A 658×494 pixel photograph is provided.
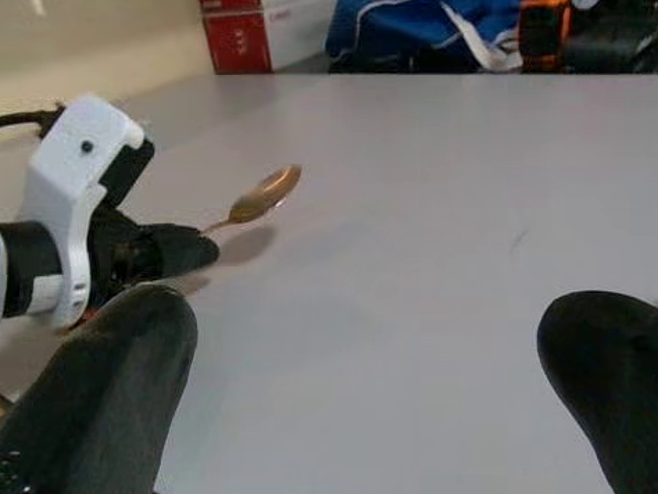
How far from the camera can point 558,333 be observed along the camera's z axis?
95mm

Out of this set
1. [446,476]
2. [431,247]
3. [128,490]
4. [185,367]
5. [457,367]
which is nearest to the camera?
[128,490]

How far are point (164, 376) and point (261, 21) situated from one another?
946mm

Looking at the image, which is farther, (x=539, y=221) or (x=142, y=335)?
(x=539, y=221)

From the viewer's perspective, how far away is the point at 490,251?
0.343 m

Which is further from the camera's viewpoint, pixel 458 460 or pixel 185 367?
pixel 458 460

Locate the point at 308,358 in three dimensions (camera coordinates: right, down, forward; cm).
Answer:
(-1.0, 5.6, 27.9)

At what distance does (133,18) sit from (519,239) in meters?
0.790

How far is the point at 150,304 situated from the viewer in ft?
0.284

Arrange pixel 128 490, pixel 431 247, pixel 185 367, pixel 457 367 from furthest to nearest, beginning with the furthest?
pixel 431 247
pixel 457 367
pixel 185 367
pixel 128 490

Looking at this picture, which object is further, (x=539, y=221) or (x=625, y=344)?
(x=539, y=221)

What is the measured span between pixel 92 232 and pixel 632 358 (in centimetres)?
25.3

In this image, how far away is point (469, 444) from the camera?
216mm

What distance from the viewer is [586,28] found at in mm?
746

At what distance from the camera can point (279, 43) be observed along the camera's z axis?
0.972 meters

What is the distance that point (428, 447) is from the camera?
8.63 inches

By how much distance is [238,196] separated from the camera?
47.3 centimetres

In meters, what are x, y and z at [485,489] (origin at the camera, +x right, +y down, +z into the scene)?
(0.056, 0.087, 0.198)

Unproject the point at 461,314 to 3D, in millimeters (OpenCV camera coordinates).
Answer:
(69, 35, 292)

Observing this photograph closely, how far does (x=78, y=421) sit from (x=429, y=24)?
0.842 m

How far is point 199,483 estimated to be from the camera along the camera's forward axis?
0.729 feet

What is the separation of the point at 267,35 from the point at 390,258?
0.711 meters

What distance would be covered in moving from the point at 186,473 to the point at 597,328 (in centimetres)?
19.1
